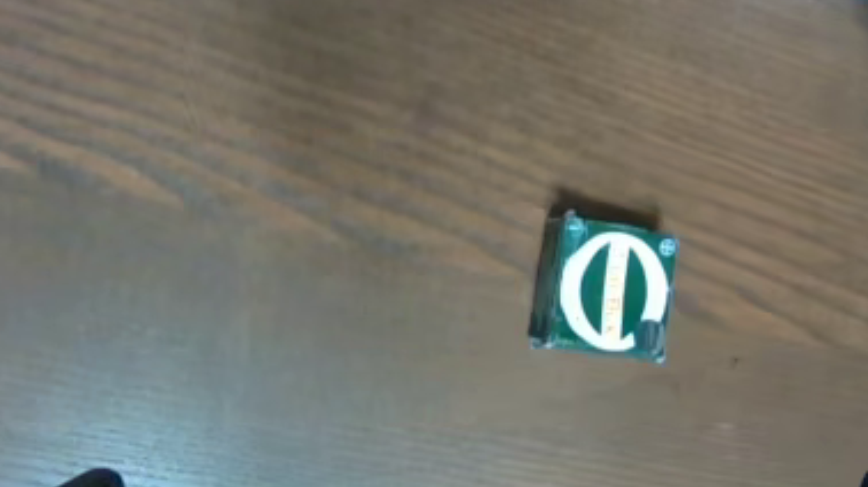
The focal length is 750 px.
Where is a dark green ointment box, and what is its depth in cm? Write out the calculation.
Position in the image: (607, 263)
Edge pixels: (538, 278), (672, 295)
Span in the image = sqrt((672 - 538)**2 + (295 - 278)**2) = 135 px
Physical span ~ 6.7 cm
Depth = focal length * physical span / span in the image = 750 * 6.7 / 135 = 37.2 cm
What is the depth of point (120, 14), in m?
0.327
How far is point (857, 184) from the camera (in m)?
0.432
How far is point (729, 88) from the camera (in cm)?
41.2
